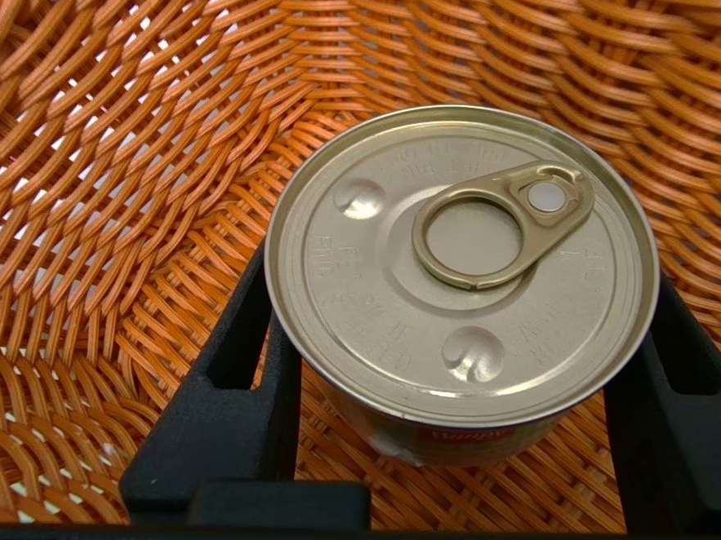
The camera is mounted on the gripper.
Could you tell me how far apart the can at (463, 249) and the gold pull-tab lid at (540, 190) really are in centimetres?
1.8
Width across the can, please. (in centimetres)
6.5
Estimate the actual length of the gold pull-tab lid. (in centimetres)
3.4
